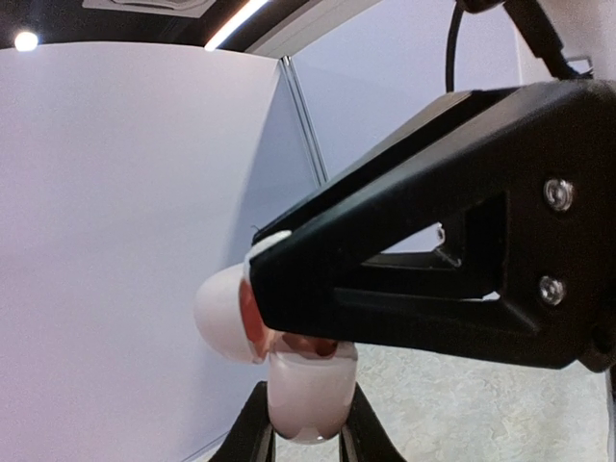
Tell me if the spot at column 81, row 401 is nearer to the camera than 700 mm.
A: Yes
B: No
A: Yes
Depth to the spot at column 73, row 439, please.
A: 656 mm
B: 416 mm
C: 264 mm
B: 416 mm
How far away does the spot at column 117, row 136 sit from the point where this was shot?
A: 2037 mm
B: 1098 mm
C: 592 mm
C: 592 mm
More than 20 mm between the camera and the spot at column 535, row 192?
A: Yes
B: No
A: Yes
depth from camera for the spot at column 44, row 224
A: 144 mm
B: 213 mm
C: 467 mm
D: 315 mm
C: 467 mm
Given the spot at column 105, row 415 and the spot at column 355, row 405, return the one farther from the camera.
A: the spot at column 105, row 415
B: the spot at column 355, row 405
A: the spot at column 105, row 415
